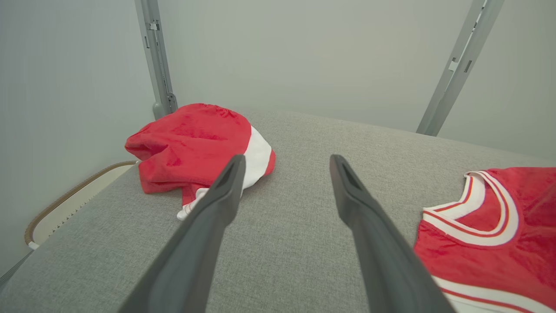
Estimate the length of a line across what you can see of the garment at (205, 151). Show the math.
True size ≈ 18.0 cm
Edge pixels: (141, 183), (254, 127)
Size in the image = sqrt((254 - 141)^2 + (183 - 127)^2) = 126 px
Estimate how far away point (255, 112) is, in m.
0.482
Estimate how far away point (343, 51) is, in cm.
65.9
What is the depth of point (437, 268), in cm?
18.8
